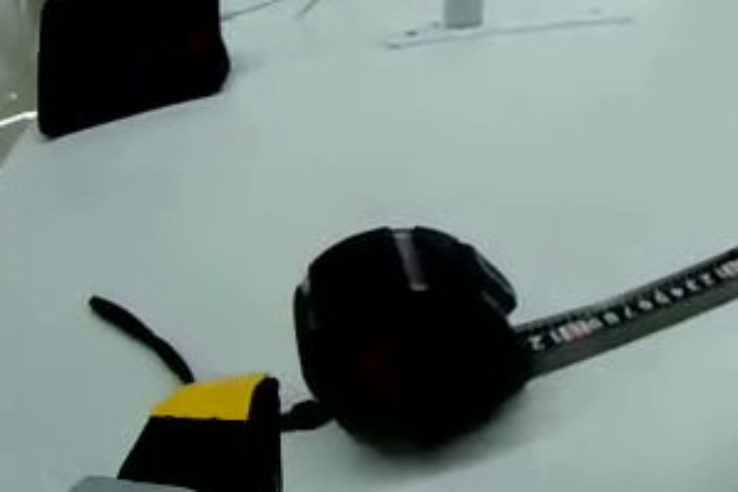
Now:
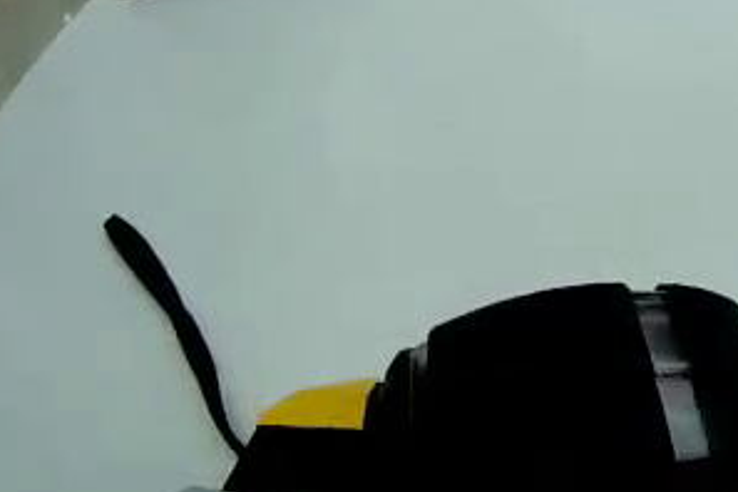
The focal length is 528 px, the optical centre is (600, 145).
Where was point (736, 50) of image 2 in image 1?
[511, 114]
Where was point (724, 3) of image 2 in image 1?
[504, 80]
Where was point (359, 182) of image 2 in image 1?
[261, 246]
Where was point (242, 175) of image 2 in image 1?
[181, 256]
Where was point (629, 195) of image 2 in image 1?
[435, 222]
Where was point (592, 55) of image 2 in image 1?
[405, 138]
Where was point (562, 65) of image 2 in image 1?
[385, 149]
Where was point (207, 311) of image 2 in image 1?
[176, 343]
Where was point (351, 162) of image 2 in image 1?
[254, 235]
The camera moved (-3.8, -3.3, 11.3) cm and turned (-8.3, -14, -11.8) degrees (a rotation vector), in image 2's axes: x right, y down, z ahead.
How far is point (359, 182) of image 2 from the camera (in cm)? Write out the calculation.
Same point in image 1: (261, 246)
Lens distortion: too large to triangulate
Estimated depth ~ 20.7 cm
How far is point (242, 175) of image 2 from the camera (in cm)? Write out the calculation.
Same point in image 1: (181, 256)
Lens distortion: too large to triangulate
Estimated depth ~ 20.0 cm
